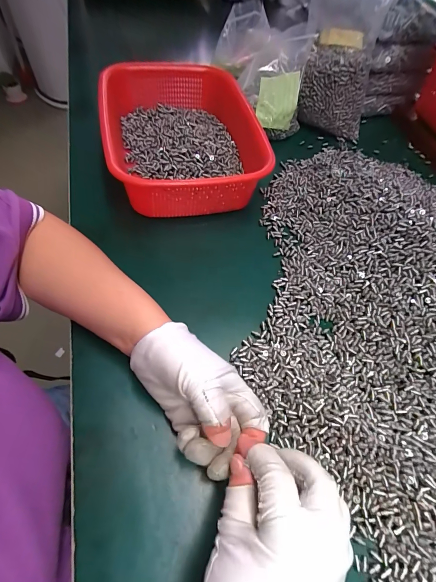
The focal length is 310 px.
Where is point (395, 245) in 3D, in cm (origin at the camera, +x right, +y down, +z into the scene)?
(21.0, -5.3, 36.7)

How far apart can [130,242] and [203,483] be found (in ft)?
0.945

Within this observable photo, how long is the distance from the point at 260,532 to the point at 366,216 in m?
0.369

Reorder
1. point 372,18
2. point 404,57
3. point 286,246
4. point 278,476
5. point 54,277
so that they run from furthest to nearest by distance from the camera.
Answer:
1. point 404,57
2. point 372,18
3. point 286,246
4. point 54,277
5. point 278,476

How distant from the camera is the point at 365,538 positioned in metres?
0.242

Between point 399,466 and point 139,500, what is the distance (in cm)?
21.7

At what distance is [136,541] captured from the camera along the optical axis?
231 mm

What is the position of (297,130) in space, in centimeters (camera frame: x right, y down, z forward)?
(14.2, -28.6, 55.8)

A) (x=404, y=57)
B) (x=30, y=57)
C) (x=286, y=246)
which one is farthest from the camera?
(x=30, y=57)

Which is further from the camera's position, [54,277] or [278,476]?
[54,277]

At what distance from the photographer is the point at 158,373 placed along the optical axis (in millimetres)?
240

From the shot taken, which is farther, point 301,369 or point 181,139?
point 181,139

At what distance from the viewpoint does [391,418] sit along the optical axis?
28.7 cm

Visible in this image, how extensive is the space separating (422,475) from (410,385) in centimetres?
8.1

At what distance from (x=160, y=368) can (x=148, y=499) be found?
110mm

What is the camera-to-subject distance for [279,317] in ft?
1.127

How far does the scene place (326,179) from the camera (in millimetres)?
444

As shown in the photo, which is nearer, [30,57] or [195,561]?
[195,561]

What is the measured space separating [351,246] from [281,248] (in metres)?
0.087

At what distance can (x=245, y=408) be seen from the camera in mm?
245

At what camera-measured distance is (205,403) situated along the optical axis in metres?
0.215

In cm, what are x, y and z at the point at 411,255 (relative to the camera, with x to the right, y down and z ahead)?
(22.2, -4.0, 35.6)

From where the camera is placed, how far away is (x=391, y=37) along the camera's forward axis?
1.666 feet
